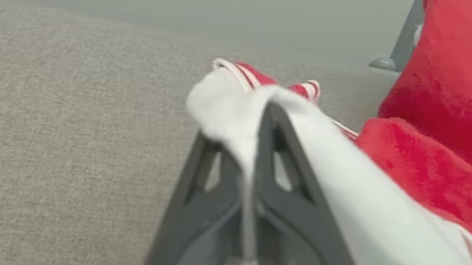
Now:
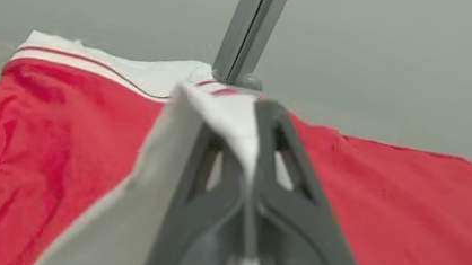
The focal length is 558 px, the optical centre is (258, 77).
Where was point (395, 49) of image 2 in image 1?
out of view
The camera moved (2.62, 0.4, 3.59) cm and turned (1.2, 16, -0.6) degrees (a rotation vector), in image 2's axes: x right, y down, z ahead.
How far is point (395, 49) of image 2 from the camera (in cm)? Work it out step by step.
In image 1: out of view, so can't triangulate
Depth ~ 84.6 cm
